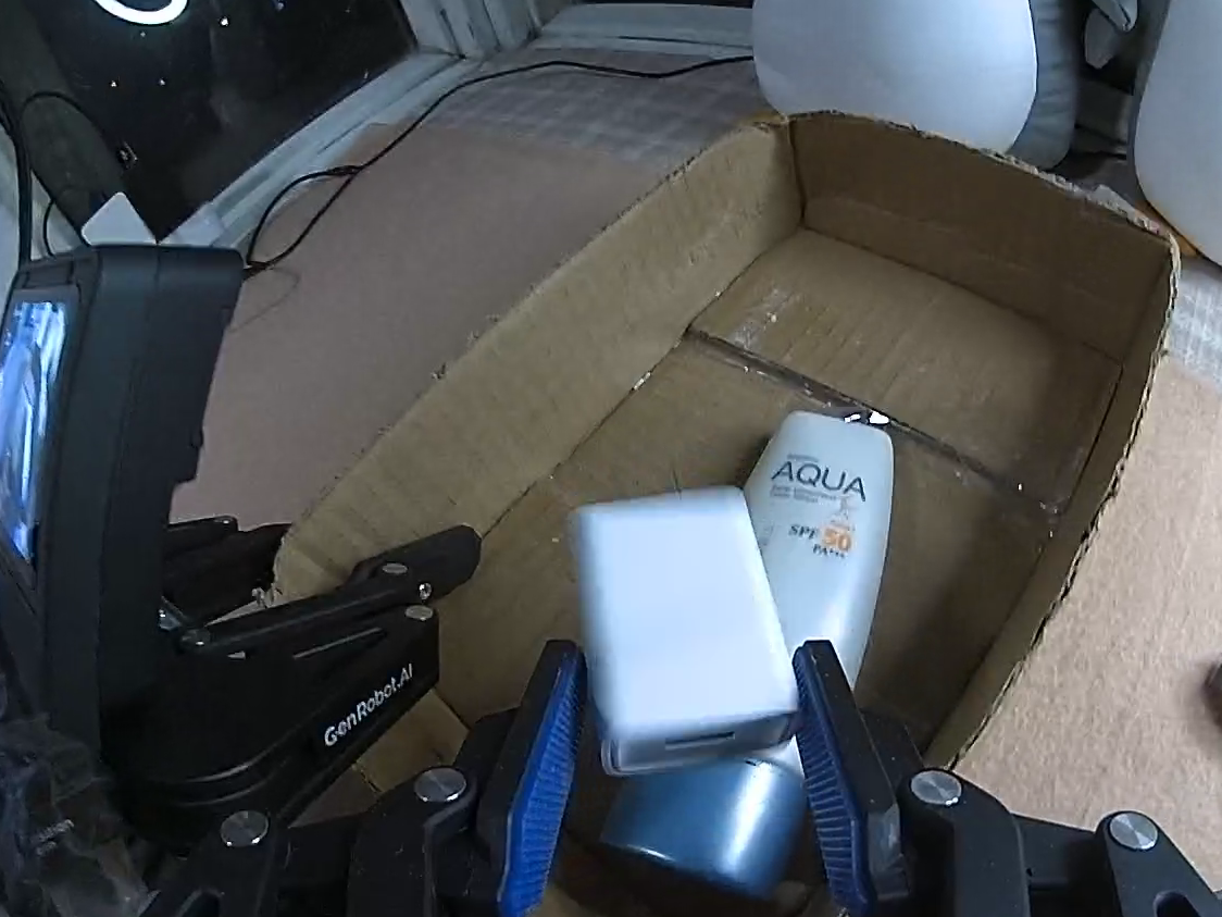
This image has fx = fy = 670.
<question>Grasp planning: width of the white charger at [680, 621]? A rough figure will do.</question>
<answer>Approximately 3 centimetres.</answer>
